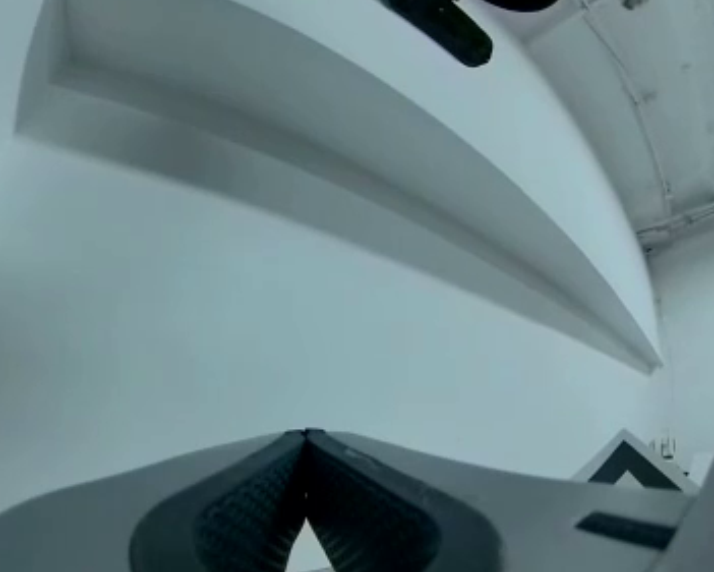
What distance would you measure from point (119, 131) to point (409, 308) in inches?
19.31

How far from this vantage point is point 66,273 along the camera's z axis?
0.732ft

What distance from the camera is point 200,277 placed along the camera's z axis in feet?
1.029

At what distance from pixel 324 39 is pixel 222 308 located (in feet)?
1.099

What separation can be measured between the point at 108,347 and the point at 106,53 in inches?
14.77

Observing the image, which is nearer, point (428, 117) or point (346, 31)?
point (346, 31)

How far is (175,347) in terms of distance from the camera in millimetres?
282

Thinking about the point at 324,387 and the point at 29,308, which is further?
the point at 324,387

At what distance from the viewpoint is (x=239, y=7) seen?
0.790ft

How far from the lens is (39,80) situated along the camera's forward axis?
0.202 meters

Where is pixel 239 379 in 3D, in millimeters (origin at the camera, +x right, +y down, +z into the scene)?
(-129, 106, 318)

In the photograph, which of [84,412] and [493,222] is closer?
[84,412]

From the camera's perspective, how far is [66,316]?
21.7 centimetres

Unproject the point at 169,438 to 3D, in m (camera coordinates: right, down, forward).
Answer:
(-0.186, 0.160, 0.258)

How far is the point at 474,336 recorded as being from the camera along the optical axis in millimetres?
613

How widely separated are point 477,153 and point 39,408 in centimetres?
64.3

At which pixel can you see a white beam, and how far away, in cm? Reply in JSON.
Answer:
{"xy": [334, 155], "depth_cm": 47.6}

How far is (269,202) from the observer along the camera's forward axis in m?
0.388
